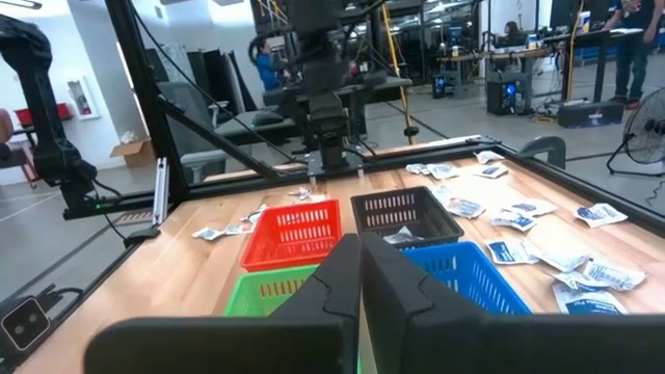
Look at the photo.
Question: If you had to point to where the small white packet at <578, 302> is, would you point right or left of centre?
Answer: right

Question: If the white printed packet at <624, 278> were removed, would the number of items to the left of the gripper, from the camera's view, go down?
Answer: no

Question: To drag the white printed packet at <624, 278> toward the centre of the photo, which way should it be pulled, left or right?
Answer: left

